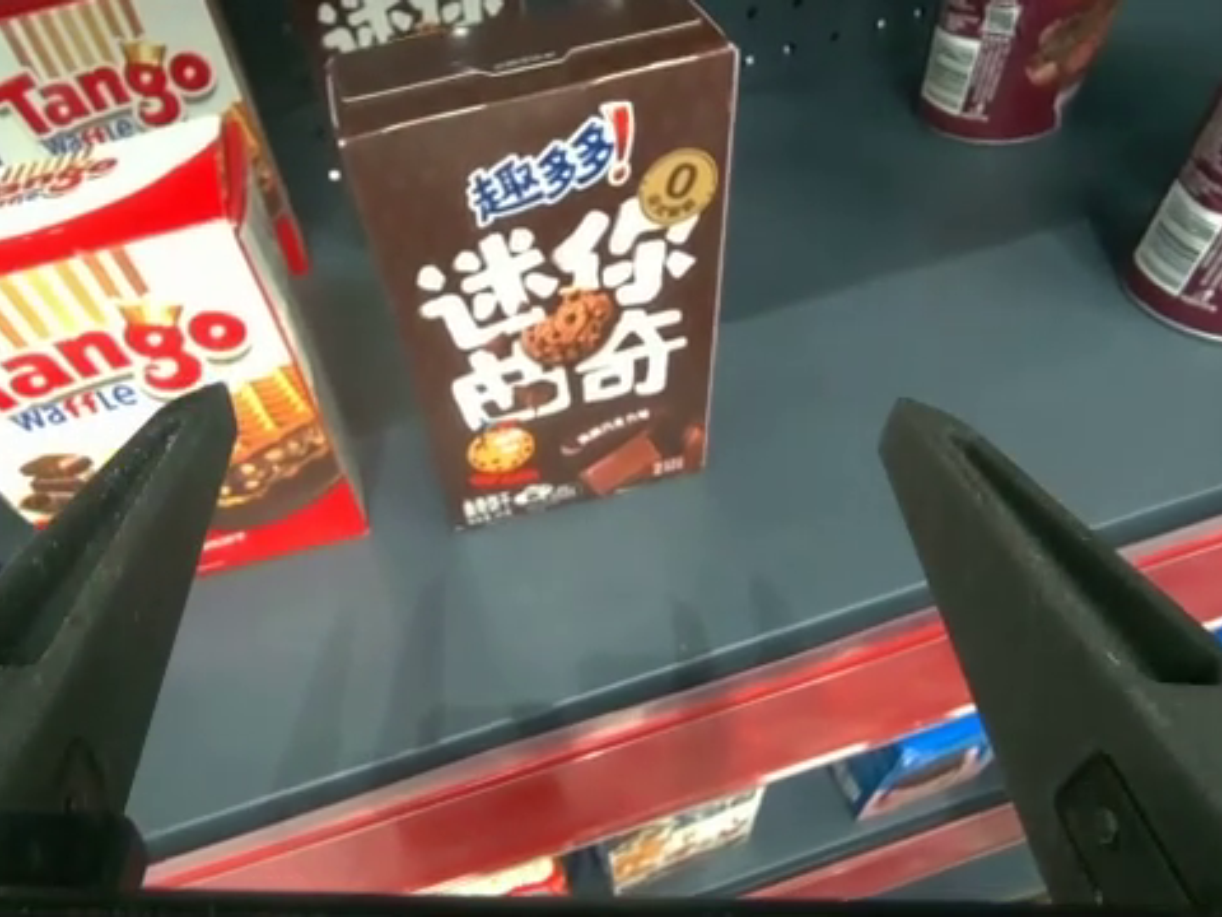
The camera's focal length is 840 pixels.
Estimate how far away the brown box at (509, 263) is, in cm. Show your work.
Real size ≈ 8.9 cm
Endpoints: (388, 294), (729, 209)
Apparent size = √((729 − 388)² + (294 − 209)²) = 351 px
Depth = focal length × real size / apparent size = 840 × 8.9 / 351 = 21.3 cm
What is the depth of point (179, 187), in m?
0.200
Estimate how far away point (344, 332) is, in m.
0.364
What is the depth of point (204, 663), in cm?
27.6
